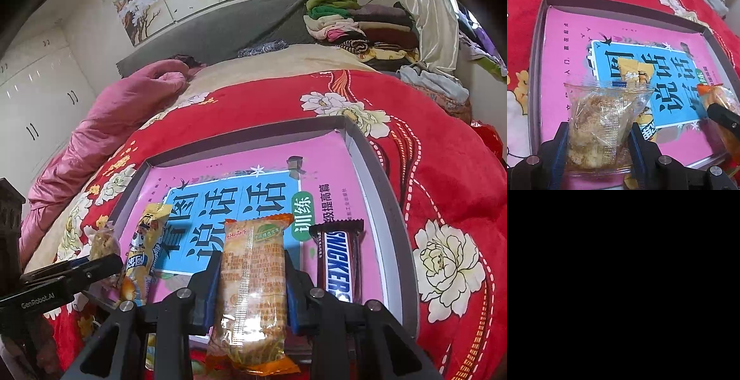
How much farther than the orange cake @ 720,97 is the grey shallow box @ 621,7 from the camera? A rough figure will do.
5cm
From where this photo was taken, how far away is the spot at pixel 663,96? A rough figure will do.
20cm
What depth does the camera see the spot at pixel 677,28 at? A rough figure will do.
28cm
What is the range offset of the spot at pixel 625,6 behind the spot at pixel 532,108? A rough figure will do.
11cm
